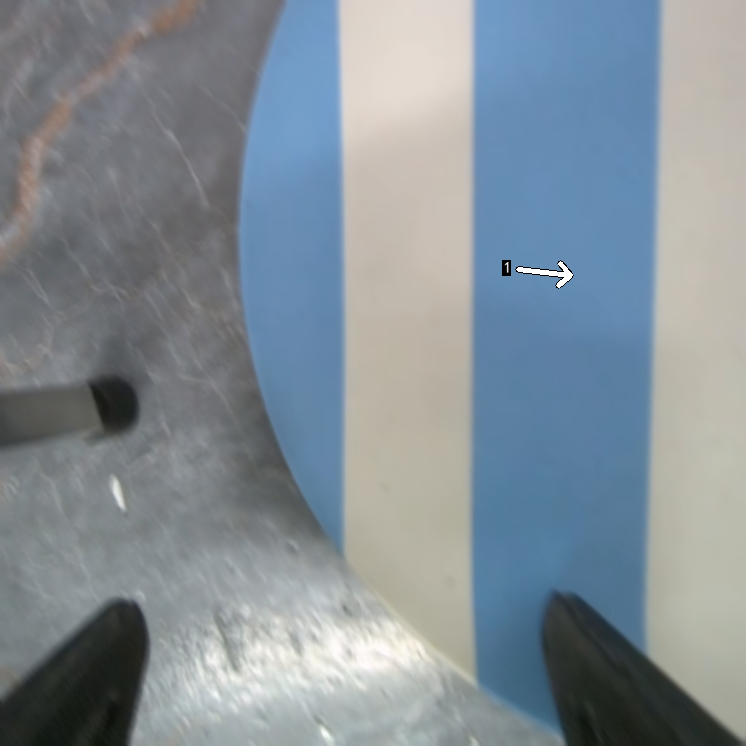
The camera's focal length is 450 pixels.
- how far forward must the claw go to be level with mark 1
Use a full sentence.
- The forward offset of mark 1 from the gripper's fingertips along the tool axis is 0.029 m.
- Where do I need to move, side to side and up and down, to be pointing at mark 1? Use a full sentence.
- You point straight at mark 1 after moving 0.049 m to the right and 0.061 m up.
